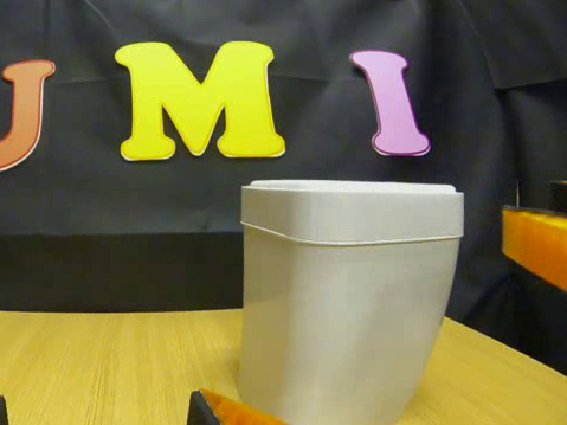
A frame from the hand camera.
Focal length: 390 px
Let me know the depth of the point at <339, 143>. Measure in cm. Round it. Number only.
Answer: 83
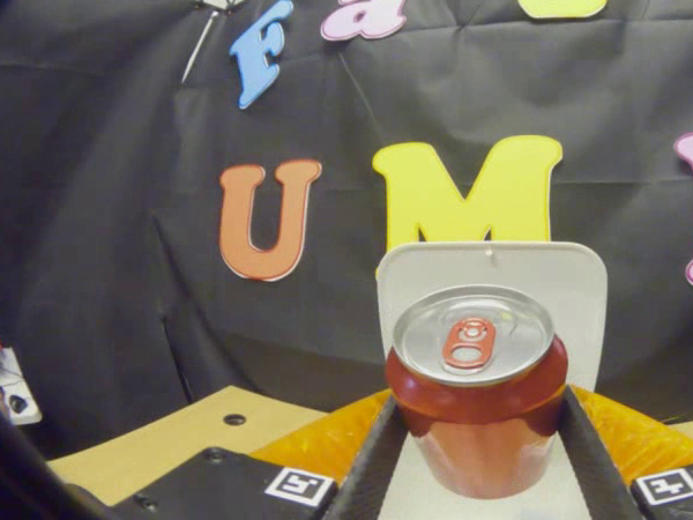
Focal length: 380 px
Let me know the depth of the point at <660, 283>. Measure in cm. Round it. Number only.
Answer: 43
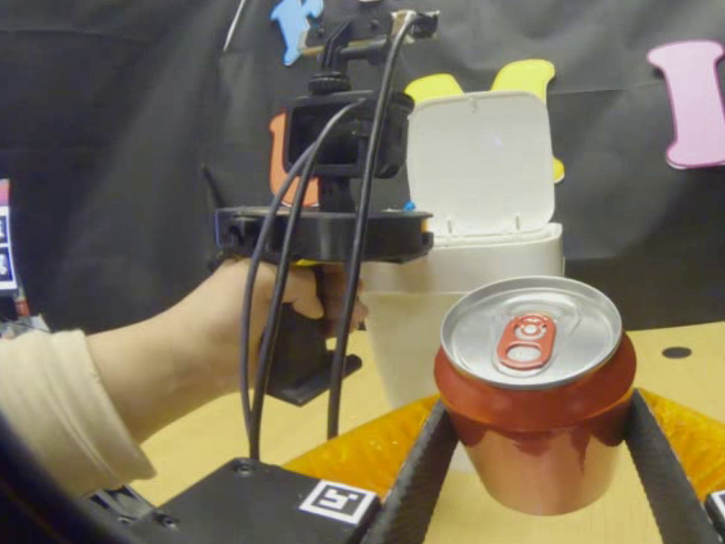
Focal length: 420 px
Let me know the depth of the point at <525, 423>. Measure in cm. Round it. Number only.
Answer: 10
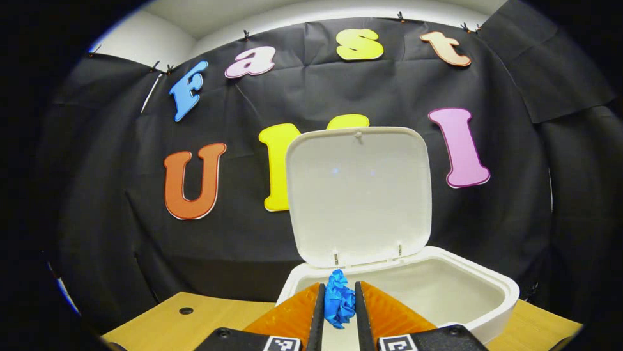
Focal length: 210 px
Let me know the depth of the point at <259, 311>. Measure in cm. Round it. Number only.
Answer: 45
